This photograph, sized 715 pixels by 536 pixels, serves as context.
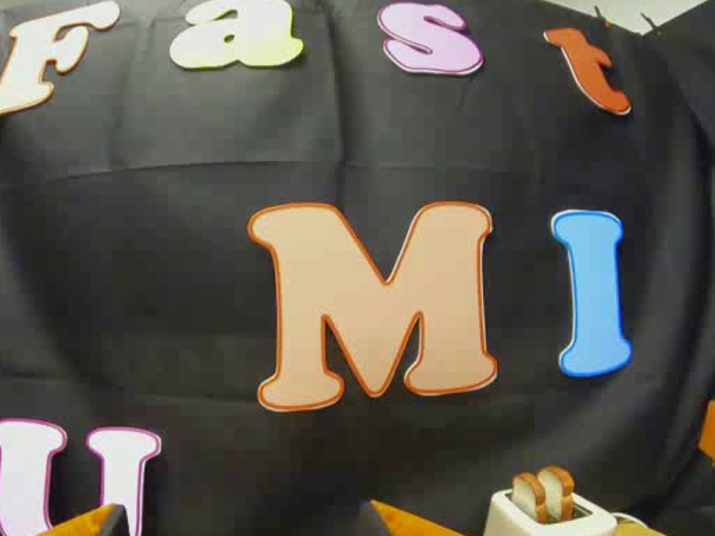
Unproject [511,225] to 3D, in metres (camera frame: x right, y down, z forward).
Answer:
(0.233, -0.074, 0.637)

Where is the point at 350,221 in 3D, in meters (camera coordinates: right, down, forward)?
(-0.008, -0.074, 0.623)

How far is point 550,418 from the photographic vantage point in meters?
0.611

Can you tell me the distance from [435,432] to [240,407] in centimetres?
29.5

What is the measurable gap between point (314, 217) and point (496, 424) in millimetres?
439

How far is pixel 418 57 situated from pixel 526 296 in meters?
0.454

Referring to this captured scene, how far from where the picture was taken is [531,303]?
0.632 m

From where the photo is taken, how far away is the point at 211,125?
2.012 feet

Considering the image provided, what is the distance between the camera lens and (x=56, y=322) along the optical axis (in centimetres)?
58.4

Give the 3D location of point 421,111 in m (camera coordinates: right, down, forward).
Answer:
(0.110, -0.272, 0.648)

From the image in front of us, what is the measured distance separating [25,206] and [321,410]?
61.1cm

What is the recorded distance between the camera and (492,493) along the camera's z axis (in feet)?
1.988

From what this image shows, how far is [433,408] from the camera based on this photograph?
62.0cm

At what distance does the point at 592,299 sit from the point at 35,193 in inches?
35.55

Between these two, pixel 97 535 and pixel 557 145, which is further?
pixel 557 145

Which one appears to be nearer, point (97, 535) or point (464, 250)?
point (97, 535)

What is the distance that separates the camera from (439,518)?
0.608 meters

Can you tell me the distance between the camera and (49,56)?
60.7cm

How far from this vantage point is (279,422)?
1.985 feet

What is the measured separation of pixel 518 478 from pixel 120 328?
25.52 inches
